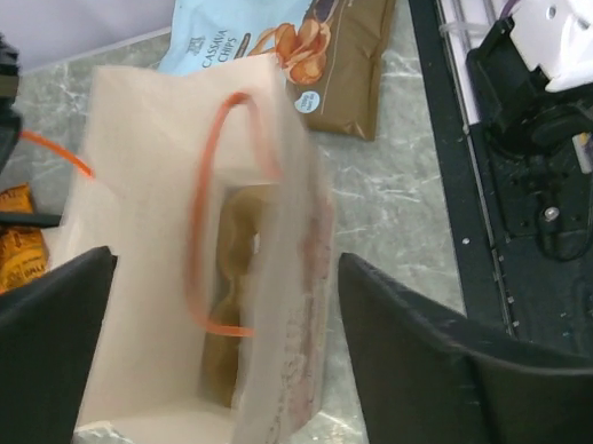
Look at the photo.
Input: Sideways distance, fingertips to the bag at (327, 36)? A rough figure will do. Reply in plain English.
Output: 0.10 m to the right to line up with the bag at (327, 36).
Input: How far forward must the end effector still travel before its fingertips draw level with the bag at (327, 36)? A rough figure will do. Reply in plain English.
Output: About 0.38 m.
